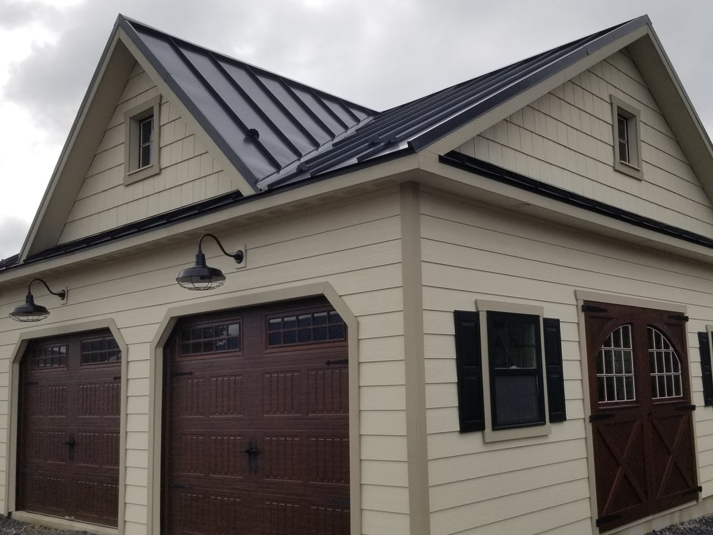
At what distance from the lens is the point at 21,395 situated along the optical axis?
9.90 m

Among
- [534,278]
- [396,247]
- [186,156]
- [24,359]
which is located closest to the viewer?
[396,247]

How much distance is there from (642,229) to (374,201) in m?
3.50

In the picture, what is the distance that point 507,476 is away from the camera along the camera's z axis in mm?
5740

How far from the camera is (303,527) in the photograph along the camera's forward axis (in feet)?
19.6

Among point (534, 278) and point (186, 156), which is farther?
point (186, 156)

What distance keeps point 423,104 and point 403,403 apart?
505 centimetres

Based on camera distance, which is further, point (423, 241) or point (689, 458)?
point (689, 458)

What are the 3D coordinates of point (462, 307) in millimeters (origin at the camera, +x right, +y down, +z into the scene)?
(858, 326, 5640)

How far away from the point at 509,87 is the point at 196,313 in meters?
3.77

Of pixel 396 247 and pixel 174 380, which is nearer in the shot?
pixel 396 247

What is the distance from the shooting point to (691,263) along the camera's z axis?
9051 mm

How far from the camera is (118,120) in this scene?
9151 millimetres

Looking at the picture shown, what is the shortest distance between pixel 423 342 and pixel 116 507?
4.75 m

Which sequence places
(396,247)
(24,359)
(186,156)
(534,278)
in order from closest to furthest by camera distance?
(396,247) → (534,278) → (186,156) → (24,359)

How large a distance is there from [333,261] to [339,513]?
207 cm

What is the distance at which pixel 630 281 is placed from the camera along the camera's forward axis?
25.7 feet

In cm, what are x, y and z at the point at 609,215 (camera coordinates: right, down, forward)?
(258, -53, 701)

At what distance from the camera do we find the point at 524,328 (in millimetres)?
6223

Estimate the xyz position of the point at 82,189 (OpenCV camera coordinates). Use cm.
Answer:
(-361, -102, 960)

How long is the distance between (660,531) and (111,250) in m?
6.81

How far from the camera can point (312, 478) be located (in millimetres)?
5981

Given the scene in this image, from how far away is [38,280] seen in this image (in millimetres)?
9501
